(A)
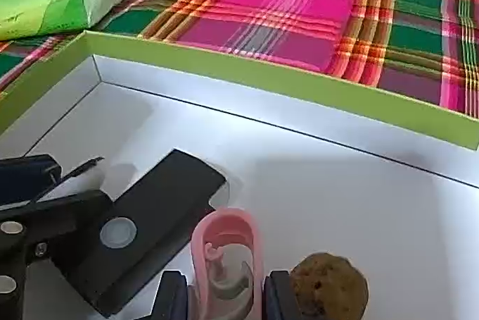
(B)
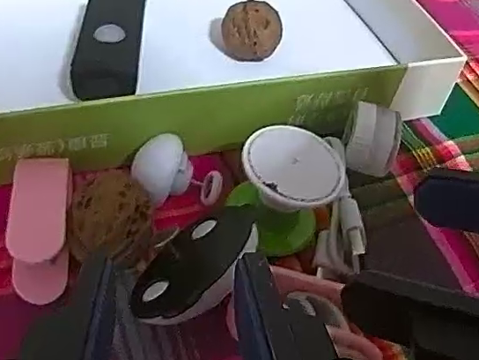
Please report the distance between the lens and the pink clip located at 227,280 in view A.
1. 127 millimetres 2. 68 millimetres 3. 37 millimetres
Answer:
1.
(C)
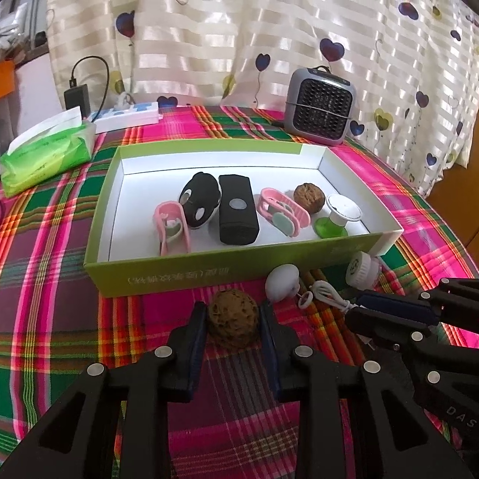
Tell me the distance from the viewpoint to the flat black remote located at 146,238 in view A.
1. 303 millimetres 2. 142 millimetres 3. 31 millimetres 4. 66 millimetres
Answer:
2.
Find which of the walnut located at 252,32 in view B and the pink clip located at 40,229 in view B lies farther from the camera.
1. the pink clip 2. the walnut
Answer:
2.
